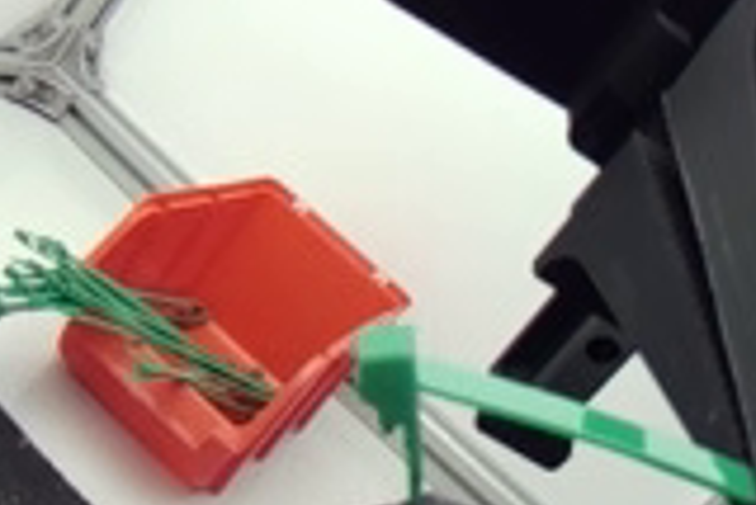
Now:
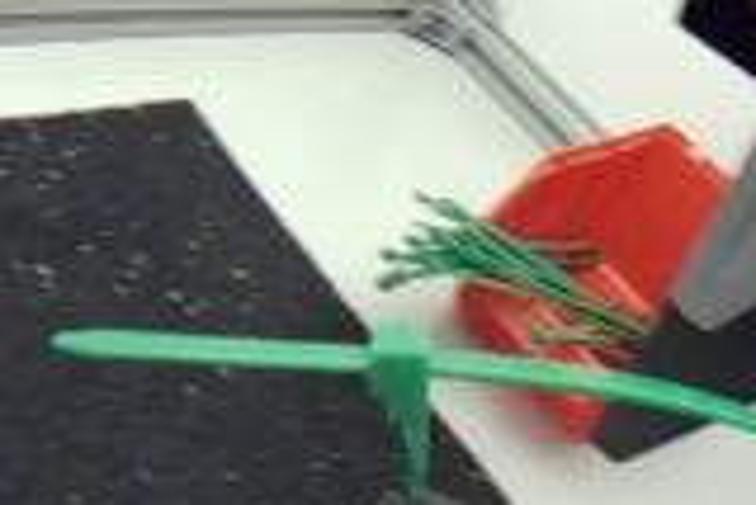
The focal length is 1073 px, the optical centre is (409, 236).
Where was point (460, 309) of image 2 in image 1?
[63, 347]
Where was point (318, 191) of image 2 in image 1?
out of view
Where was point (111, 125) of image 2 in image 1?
out of view
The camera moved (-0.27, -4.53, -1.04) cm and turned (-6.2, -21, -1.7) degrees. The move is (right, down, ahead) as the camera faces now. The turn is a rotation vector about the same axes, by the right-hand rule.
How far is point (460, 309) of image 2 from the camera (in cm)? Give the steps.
Match in image 1: (63, 347)
Lens distortion: too large to triangulate
Estimated depth ≈ 67.9 cm
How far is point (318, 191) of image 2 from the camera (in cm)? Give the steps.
Match in image 1: out of view, so can't triangulate
Estimated depth ≈ 71.7 cm
